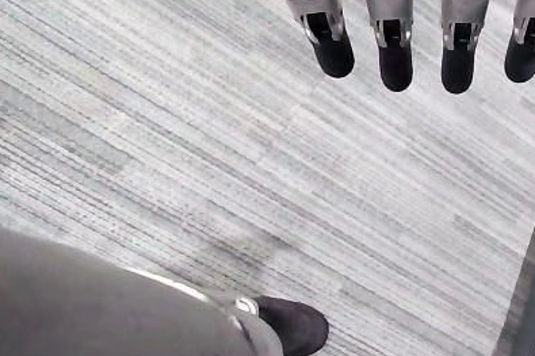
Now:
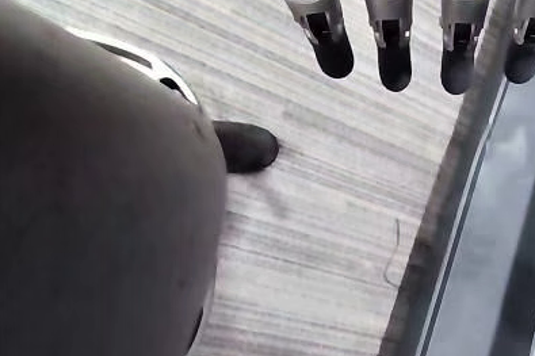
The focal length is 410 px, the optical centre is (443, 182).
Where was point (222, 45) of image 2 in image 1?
[298, 223]
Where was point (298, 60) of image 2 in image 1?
[363, 240]
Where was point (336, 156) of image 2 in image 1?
[384, 341]
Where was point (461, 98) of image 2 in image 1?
[514, 286]
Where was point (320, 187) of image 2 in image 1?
out of view
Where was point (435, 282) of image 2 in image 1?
out of view
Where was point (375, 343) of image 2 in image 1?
out of view
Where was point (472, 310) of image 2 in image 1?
out of view
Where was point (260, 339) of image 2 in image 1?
out of view
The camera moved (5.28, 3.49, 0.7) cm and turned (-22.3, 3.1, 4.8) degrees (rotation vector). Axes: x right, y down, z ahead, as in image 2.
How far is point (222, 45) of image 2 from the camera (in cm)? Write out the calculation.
In image 1: (298, 223)
Lens distortion: small
Without the rotation = (298, 223) rotated by (22.3, -3.1, -4.8) degrees = (264, 73)
Shift in x = 264 - 222 = 42 px
Pixels from centre = 264 - 443 = -179 px
Depth = (focal length · move right - pixels from centre · move ahead) / shift = (410 · 5.28 - (-179) · 0.7) / 42 = (2164.8 - (-125.3)) / 42 = 2290.1 / 42 = 54.5 cm
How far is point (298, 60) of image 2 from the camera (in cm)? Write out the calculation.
In image 1: (363, 240)
Lens distortion: small
Without the rotation = (363, 240) rotated by (22.3, -3.1, -4.8) degrees = (336, 86)
Shift in x = 336 - 298 = 38 px
Pixels from centre = 336 - 443 = -107 px
Depth = (focal length · move right - pixels from centre · move ahead) / shift = (410 · 5.28 - (-107) · 0.7) / 38 = (2164.8 - (-74.9)) / 38 = 2239.7 / 38 = 58.9 cm
